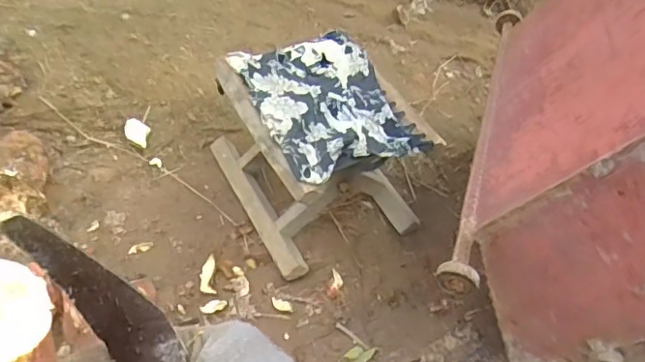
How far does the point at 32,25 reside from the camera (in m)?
1.015

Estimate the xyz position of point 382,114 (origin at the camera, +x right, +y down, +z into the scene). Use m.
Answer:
(0.077, -0.086, 0.727)

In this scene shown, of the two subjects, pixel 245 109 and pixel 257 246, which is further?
pixel 257 246

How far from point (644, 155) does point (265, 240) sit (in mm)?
504

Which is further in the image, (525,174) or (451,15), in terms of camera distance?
(451,15)

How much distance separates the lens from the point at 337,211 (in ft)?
2.797

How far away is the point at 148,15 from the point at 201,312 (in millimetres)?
635

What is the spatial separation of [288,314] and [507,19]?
0.557 meters

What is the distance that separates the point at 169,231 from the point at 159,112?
239 millimetres

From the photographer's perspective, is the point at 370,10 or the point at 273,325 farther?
the point at 370,10

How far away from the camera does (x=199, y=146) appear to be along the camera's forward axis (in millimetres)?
927

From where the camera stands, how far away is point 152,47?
1.052m

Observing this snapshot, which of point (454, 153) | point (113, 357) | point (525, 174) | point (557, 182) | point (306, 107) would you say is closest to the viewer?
point (113, 357)

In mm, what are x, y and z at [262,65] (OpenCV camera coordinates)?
(-81, -158, 769)

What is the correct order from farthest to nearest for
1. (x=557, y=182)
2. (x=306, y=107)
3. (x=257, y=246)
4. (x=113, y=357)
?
(x=257, y=246) → (x=306, y=107) → (x=557, y=182) → (x=113, y=357)

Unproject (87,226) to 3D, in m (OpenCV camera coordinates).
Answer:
(-0.339, 0.066, 0.813)

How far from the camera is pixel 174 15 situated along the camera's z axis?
3.625ft

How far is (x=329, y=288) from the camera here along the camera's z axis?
760 mm

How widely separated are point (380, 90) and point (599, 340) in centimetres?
39.8

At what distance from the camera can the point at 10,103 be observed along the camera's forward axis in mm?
889

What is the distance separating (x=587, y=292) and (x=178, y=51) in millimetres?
802

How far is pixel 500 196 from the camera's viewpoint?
1.894 feet

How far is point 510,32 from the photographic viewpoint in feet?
2.742
